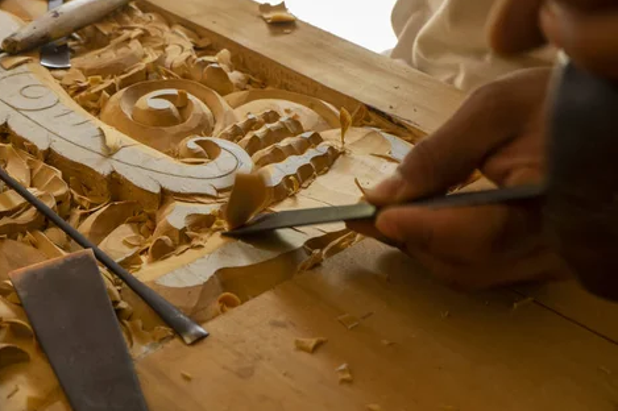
Pick the nearer of the carved spiral at pixel (166, 112) and the metal blade at pixel (372, 211). Format: JSON
Answer: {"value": "metal blade"}
How much is the distance from the carved spiral at pixel (166, 112) to the metal blade at pixel (372, 211) (inches)? Format: JSON
Answer: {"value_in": 7.2}
